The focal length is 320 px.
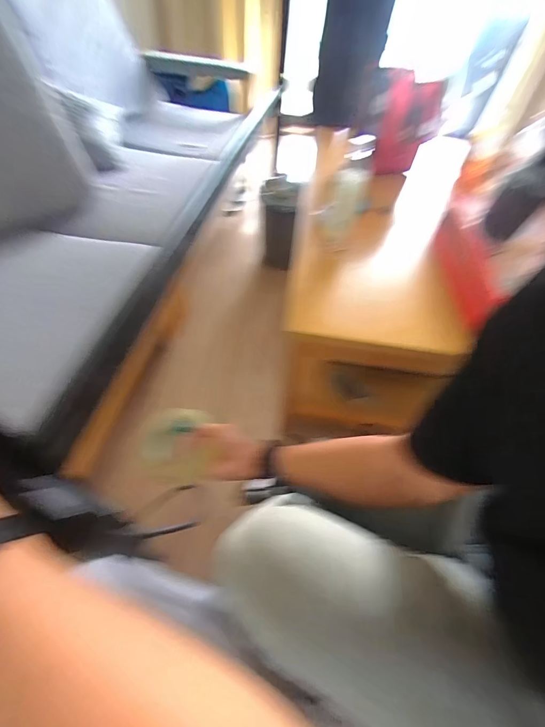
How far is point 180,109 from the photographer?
4.390 feet

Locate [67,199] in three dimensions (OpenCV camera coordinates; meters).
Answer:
(-0.593, -0.474, 0.913)

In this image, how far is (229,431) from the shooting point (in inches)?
20.43

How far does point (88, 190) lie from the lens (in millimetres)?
911

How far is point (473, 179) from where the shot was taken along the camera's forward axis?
3.107ft

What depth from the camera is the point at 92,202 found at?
3.053 ft

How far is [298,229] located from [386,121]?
41.6 cm

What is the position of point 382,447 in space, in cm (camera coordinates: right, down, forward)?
(13.6, 10.4, 39.1)

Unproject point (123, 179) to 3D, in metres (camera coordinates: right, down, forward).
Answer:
(-0.463, -0.570, 0.977)

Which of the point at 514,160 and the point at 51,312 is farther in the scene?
the point at 514,160

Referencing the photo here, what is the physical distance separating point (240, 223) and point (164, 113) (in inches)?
21.18

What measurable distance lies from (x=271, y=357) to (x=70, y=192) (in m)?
0.748

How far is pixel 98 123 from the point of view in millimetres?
1002

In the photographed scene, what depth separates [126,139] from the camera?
4.000ft

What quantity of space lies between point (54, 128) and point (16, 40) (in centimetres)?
18.1

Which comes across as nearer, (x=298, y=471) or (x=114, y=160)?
(x=298, y=471)

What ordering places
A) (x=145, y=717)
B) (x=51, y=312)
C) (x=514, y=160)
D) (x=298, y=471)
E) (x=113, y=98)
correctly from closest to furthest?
(x=145, y=717), (x=298, y=471), (x=51, y=312), (x=514, y=160), (x=113, y=98)

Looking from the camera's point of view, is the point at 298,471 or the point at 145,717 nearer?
the point at 145,717

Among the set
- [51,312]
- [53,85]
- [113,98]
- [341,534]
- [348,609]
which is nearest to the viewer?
[348,609]

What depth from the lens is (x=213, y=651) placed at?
0.529 ft

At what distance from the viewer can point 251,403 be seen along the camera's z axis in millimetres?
947

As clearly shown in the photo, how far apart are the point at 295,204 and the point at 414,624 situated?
1.138 meters

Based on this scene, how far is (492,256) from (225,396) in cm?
71.7
